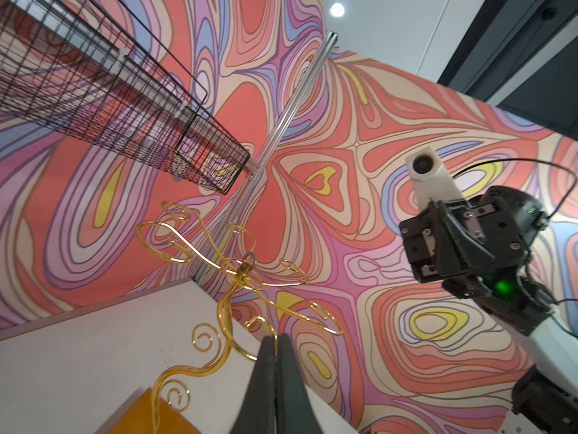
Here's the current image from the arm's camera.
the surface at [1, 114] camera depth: 27.1 centimeters.
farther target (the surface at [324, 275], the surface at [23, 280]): The surface at [324, 275].
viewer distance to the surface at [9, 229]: 33.5 centimeters.
